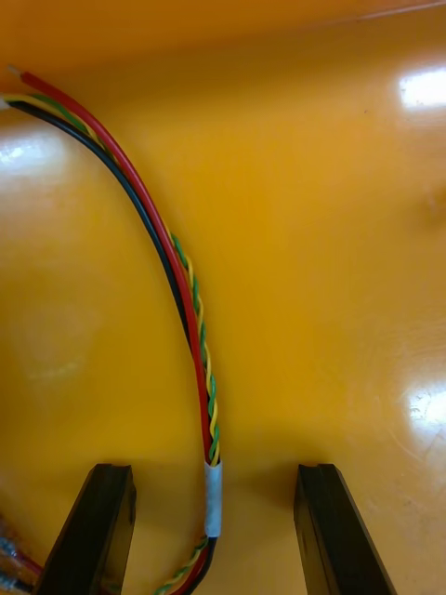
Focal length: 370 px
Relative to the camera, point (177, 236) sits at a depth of 81 millimeters.
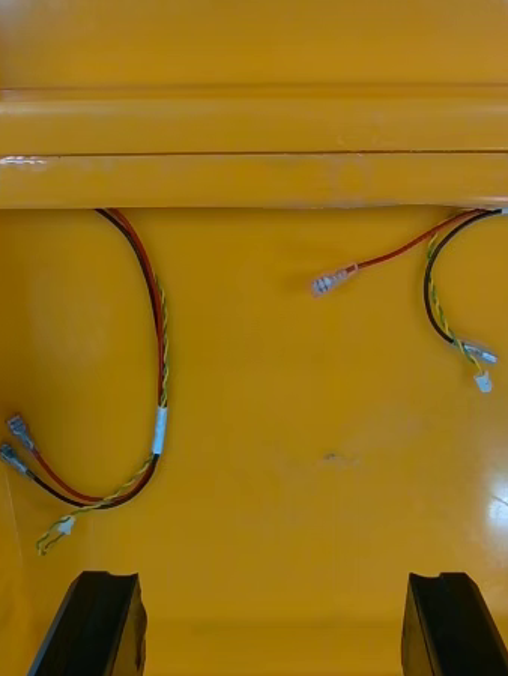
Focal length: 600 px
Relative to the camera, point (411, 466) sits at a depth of 282 millimeters.
